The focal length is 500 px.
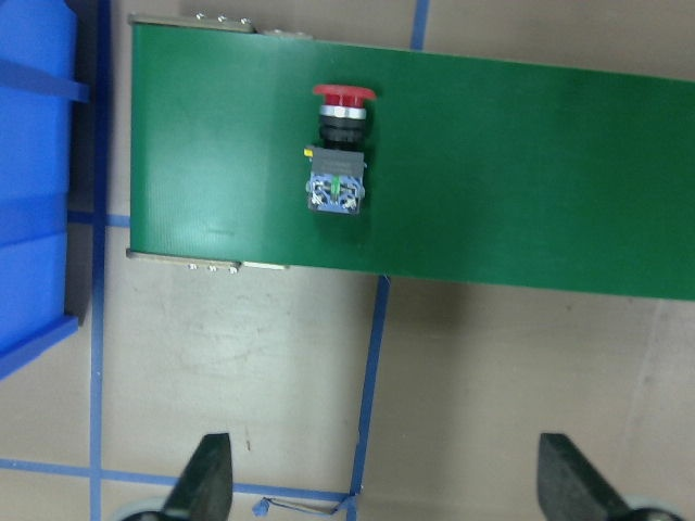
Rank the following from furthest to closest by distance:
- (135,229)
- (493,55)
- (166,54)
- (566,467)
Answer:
1. (493,55)
2. (135,229)
3. (166,54)
4. (566,467)

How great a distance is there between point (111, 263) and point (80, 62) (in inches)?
6.28

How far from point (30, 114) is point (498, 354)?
403 millimetres

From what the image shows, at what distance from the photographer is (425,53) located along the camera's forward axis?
0.32 meters

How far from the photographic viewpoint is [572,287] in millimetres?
355

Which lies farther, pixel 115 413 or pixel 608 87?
pixel 115 413

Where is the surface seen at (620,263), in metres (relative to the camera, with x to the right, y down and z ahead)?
(0.189, 0.000, 0.353)

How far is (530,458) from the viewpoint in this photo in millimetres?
463

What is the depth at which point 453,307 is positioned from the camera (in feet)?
1.42

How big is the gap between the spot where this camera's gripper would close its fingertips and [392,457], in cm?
32.6

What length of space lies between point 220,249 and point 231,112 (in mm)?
92

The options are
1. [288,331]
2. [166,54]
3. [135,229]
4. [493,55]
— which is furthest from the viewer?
[288,331]

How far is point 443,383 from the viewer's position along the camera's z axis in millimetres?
447

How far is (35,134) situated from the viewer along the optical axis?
0.35 m

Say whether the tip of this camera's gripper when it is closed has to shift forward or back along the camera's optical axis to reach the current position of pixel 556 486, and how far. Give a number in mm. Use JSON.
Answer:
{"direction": "back", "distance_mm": 28}

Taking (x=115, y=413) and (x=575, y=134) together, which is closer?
(x=575, y=134)

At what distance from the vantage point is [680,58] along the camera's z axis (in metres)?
0.39

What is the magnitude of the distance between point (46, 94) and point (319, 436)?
1.131ft

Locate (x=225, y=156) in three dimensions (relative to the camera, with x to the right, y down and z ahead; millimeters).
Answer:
(-84, -71, 339)

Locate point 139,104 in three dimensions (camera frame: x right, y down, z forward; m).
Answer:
(-0.138, -0.104, 0.331)

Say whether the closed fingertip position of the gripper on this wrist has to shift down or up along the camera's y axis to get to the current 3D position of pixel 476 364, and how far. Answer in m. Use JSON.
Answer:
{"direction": "down", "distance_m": 0.032}

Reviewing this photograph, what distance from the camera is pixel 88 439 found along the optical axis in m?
0.46

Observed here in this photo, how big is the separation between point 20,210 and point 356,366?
0.28 m

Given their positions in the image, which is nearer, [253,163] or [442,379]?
[253,163]

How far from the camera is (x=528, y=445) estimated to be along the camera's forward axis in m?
0.46

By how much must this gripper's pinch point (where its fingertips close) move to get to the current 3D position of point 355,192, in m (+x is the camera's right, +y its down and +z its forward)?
(-0.009, -0.103, 0.170)

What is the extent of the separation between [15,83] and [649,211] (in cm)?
41.8
